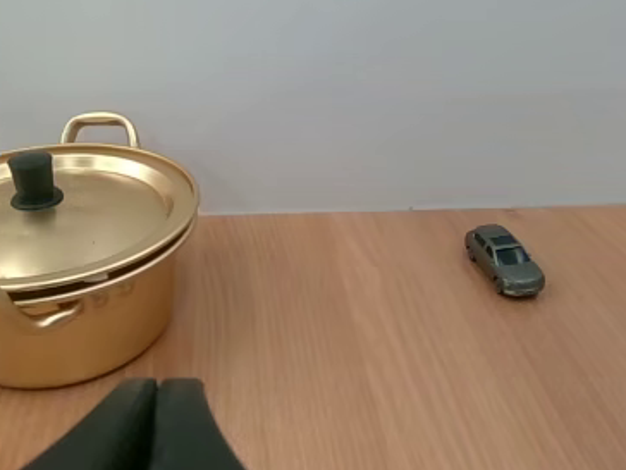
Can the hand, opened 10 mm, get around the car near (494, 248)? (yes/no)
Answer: no
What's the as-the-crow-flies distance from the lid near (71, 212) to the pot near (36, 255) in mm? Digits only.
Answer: 41
